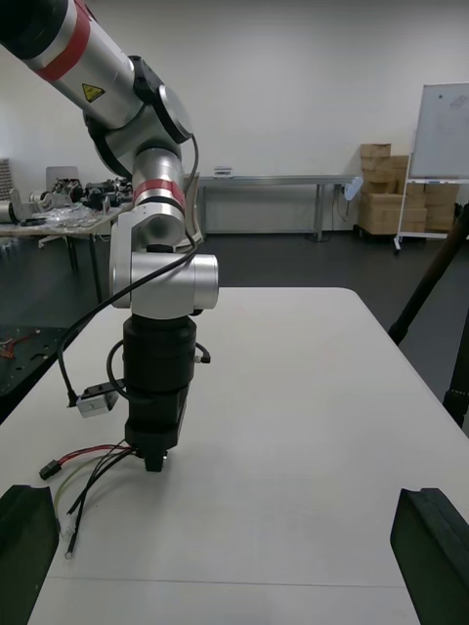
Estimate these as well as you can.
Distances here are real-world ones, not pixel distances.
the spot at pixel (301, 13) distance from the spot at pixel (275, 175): 5.9 ft.
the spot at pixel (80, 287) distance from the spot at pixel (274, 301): 9.0 ft.
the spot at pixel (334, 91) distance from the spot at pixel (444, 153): 5.1 ft.
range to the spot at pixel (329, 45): 14.8 ft.
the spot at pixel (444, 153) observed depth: 13.7 ft.
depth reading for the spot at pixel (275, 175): 16.8 ft.
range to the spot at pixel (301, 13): 14.5 ft.
